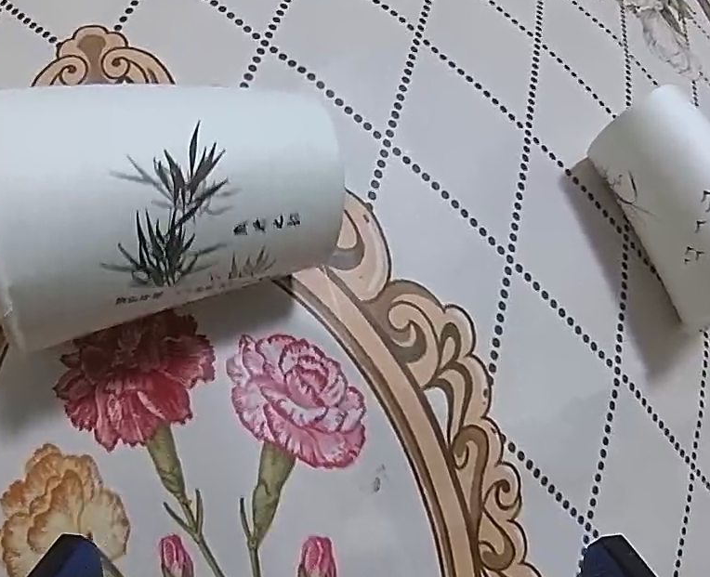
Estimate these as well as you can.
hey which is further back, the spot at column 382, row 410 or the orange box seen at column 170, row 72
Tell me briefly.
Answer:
I don't see an orange box.
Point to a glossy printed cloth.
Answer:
column 532, row 22
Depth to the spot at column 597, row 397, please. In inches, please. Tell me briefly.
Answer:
The depth is 8.3 in.
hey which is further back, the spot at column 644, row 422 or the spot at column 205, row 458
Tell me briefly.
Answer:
Looks like the spot at column 644, row 422.
